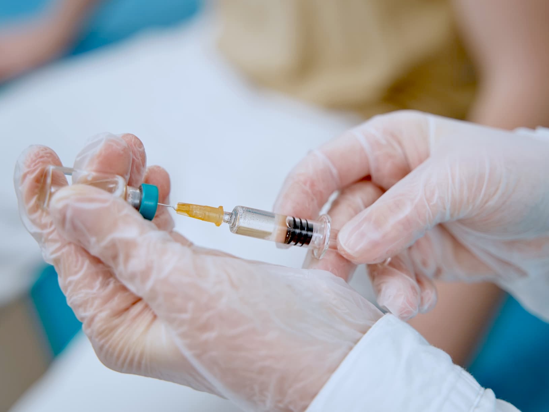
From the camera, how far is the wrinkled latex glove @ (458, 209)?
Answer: About 11.0 inches from the camera.
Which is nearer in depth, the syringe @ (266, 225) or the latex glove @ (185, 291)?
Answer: The nearer one is the latex glove.
